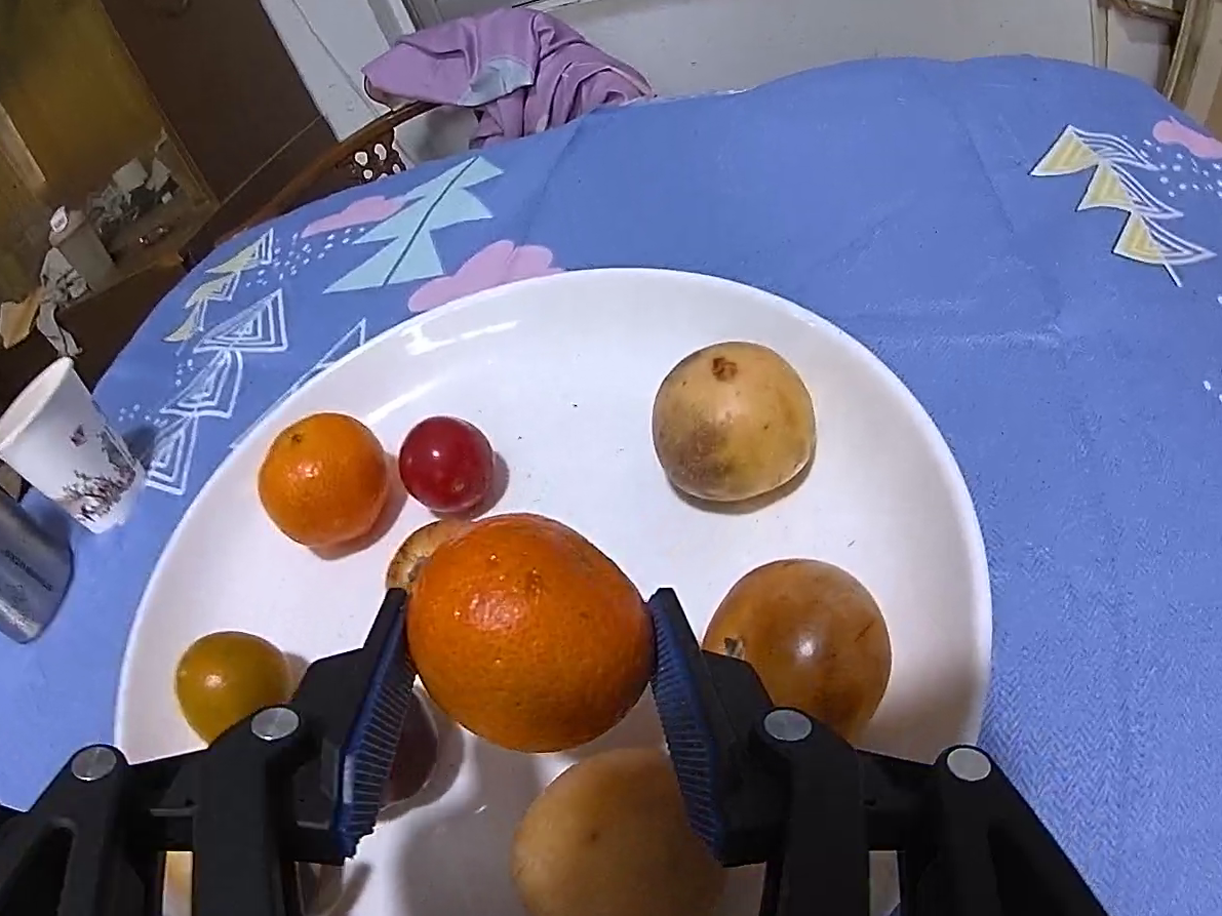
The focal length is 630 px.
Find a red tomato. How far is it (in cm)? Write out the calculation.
Position in the image: (445, 461)
Edges: (398, 464), (493, 464)
Size in the image = 493 − 398 = 95 px
Physical size ≈ 3.0 cm
Depth = focal length × physical size ÷ size in the image = 630 × 3.0 ÷ 95 = 19.9 cm
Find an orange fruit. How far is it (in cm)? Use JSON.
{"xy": [530, 641], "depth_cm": 9.7}
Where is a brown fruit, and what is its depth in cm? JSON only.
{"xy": [804, 623], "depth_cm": 10.4}
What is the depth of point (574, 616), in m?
0.099
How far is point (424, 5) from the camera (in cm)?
111.9
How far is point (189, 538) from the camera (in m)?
0.213
